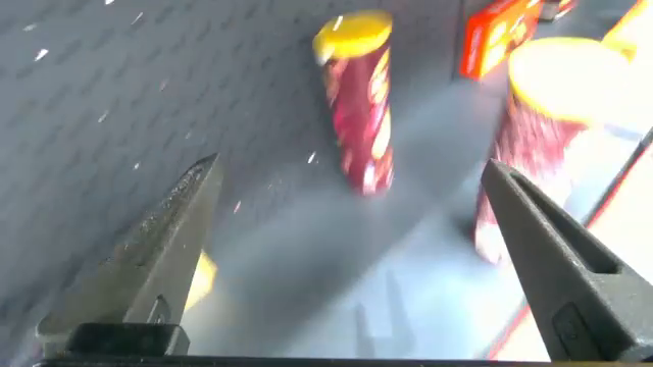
The camera sees the back can at (359,102) at a depth of 36 cm.
From the lens, point (357,83) is about 35 cm away.
The scene depth at point (575,282) is 8 cm.
The vector from the back can at (359,102) to point (15,52) has a length of 29 cm.
As for point (418,247) and point (191,39), the farther away is point (418,247).
From where the picture was taken, point (15,52) is about 23 cm away.
The distance between the camera and point (230,118) comes out to 36 cm.
The camera sees point (391,351) at a depth of 31 cm.
